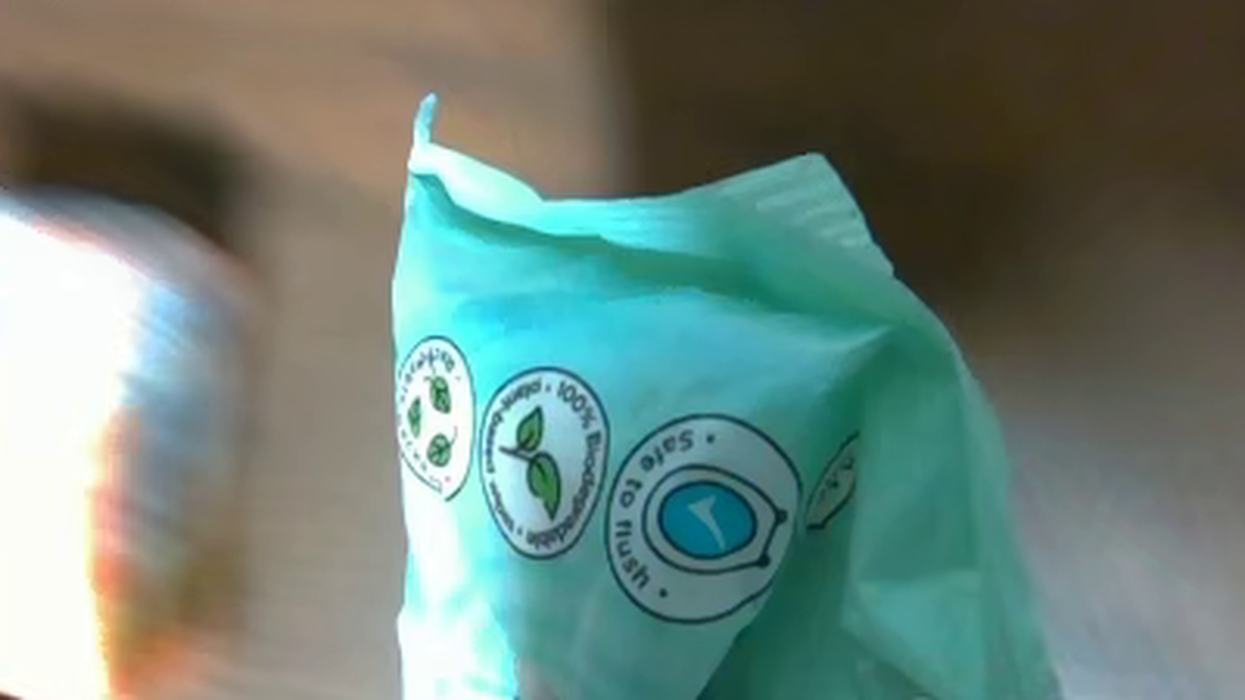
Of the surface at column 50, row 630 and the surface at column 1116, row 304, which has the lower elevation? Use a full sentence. The one that's lower is the surface at column 1116, row 304.
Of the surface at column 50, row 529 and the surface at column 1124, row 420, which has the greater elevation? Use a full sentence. The one that's higher is the surface at column 50, row 529.
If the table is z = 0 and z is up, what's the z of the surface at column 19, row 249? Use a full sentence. Relative to the table, the height of the surface at column 19, row 249 is 28 millimetres.
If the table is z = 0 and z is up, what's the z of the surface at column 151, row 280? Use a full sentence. Measured up from the table, the surface at column 151, row 280 is at 18 millimetres.
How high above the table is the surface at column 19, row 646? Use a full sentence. Measured up from the table, the surface at column 19, row 646 is at 31 millimetres.
